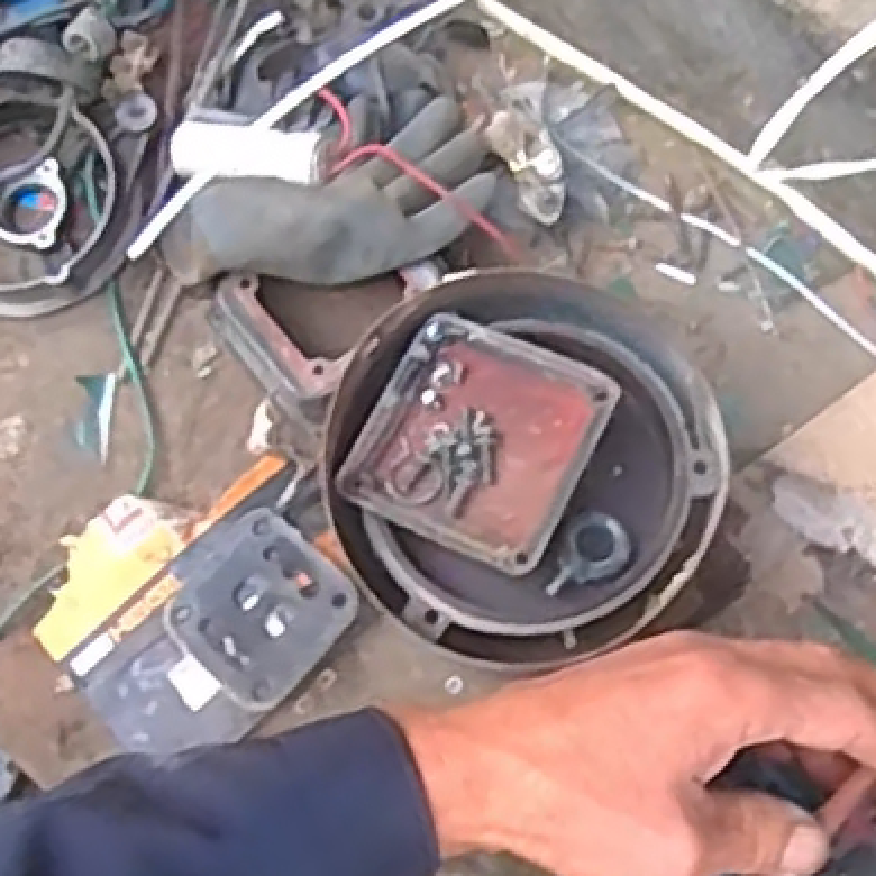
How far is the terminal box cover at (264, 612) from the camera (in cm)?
67.5
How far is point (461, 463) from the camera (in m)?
0.629
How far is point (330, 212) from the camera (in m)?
0.679
